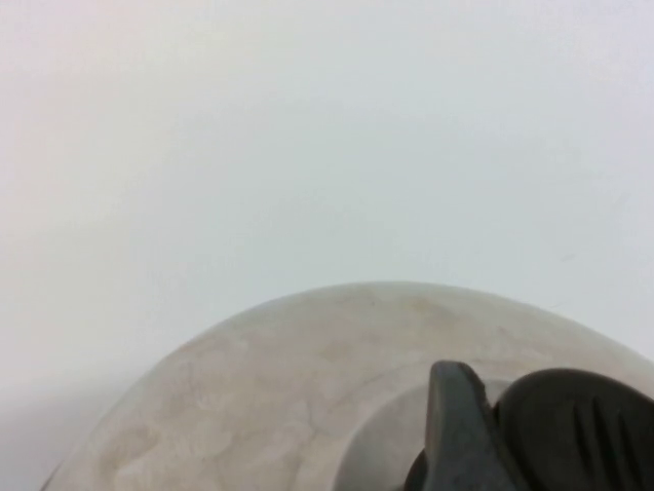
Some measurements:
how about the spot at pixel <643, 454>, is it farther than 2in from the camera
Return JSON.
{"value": true}
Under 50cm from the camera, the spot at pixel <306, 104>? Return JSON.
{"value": true}
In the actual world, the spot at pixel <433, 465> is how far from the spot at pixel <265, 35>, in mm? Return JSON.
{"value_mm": 247}
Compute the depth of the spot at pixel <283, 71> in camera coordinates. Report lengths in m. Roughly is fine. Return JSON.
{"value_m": 0.29}
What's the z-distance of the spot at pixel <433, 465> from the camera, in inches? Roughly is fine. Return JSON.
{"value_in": 3}
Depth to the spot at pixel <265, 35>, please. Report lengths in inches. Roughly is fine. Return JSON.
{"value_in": 11}
